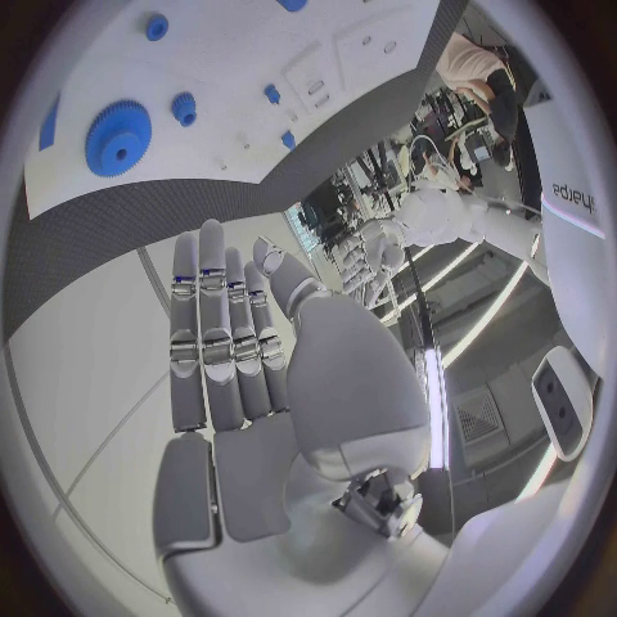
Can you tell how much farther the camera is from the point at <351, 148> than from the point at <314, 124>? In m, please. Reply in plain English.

I'd say 0.213 m.

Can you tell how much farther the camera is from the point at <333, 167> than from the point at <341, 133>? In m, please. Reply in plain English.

I'd say 0.232 m.

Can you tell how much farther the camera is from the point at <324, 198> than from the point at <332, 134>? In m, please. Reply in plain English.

I'd say 1.639 m.

